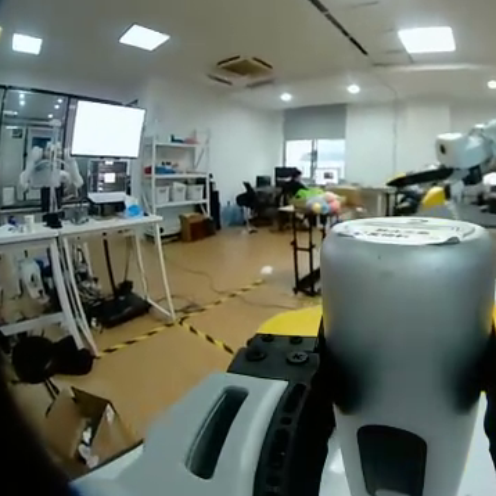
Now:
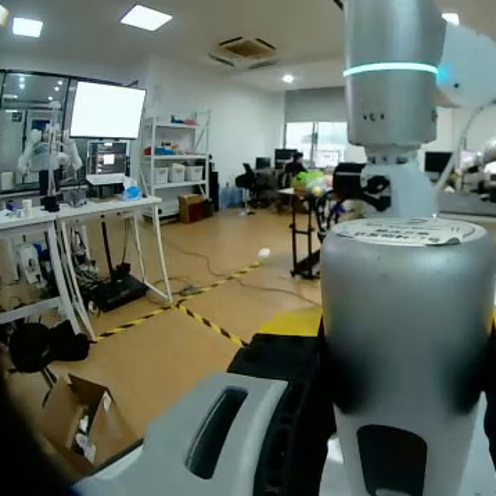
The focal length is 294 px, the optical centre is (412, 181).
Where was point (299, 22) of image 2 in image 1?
[295, 41]
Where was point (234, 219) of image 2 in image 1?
[236, 237]
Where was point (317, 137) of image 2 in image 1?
[317, 155]
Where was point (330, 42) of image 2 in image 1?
[325, 60]
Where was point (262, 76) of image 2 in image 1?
[260, 95]
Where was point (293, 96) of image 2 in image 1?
[291, 114]
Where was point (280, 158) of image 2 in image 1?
[280, 176]
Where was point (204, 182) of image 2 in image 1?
[205, 200]
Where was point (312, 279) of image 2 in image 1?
[314, 295]
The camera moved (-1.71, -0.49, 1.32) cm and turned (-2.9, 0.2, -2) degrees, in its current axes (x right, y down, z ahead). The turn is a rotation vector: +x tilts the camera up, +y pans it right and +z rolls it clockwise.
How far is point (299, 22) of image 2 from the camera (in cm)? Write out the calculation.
In image 1: (295, 41)
Lens distortion: too large to triangulate
Depth by eye ≈ 288.1 cm
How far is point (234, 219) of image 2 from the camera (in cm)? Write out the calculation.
In image 1: (236, 237)
Lens distortion: too large to triangulate
Depth by eye ≈ 385.7 cm
